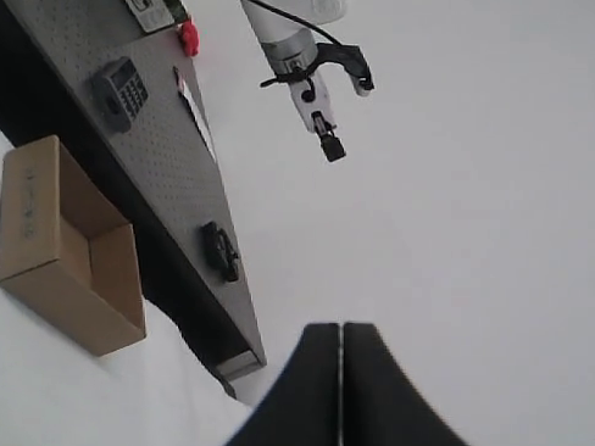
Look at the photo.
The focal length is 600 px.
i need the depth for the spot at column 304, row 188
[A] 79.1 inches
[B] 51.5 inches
B
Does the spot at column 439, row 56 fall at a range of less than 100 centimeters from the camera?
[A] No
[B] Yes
A
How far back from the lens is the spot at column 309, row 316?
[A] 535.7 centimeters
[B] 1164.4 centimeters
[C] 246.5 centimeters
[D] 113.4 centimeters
D
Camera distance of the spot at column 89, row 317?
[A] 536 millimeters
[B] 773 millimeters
A
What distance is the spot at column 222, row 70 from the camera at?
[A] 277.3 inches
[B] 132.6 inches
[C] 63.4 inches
C
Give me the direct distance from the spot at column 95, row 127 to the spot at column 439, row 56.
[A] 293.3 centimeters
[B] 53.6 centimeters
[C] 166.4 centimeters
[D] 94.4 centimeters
D
